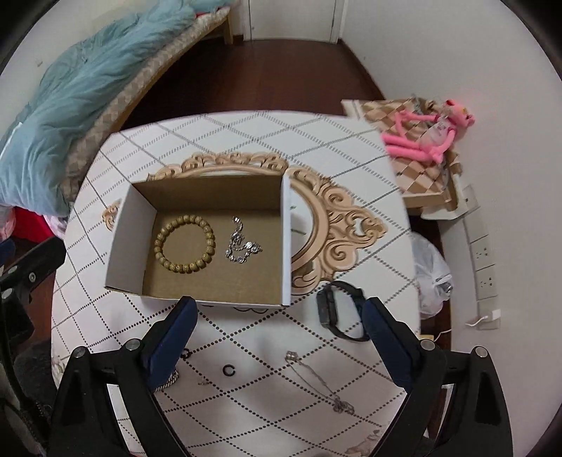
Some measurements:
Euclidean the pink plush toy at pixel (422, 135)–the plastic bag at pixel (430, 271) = 450 millimetres
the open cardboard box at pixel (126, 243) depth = 197 millimetres
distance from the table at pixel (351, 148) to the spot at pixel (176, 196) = 263 millimetres
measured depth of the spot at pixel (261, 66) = 1193 millimetres
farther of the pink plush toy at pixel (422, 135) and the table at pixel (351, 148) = the pink plush toy
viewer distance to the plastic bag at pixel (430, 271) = 520 millimetres
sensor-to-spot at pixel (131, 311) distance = 216 millimetres
